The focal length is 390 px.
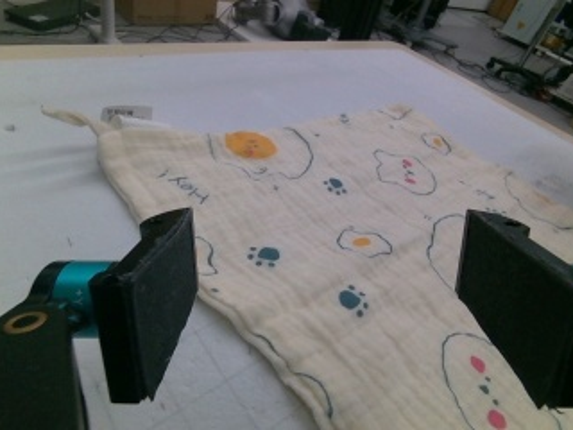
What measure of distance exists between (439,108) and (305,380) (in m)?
0.37

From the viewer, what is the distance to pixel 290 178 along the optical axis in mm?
259

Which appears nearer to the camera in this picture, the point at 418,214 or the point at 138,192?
the point at 138,192

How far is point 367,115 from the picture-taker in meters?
0.37

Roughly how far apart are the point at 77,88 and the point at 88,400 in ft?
0.75

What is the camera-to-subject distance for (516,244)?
7.9 centimetres

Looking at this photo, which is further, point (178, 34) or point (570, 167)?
point (178, 34)

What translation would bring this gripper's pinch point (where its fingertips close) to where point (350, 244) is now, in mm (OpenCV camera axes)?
(26, 10, 111)

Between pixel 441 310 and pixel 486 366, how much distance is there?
3.2 centimetres

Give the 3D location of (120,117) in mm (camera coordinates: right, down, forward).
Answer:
(-100, -59, 236)

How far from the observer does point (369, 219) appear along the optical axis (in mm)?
246

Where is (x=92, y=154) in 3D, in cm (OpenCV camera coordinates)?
(-11.4, -3.5, 22.9)

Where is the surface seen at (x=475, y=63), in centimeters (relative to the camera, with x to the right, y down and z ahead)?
(159.5, -127.8, 324.4)

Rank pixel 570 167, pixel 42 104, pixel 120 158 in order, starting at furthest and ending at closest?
pixel 570 167, pixel 42 104, pixel 120 158

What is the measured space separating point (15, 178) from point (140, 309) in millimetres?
179

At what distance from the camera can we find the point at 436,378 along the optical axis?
0.563 ft

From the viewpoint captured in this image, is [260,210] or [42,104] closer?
[260,210]

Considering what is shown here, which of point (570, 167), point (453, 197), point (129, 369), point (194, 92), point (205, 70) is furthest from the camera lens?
point (570, 167)

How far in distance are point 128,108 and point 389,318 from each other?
0.662 ft

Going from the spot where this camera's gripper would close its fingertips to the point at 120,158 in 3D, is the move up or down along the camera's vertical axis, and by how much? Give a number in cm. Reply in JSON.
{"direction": "up", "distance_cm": 4.1}

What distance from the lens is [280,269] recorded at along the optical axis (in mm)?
198

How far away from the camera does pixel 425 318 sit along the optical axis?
0.20 meters

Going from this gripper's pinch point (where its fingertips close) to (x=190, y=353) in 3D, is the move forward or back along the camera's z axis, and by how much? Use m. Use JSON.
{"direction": "forward", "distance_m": 0.040}

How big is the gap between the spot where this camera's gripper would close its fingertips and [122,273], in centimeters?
6.0

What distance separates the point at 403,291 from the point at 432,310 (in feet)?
0.06

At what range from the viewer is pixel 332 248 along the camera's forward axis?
0.716 ft

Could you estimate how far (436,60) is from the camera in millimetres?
3018
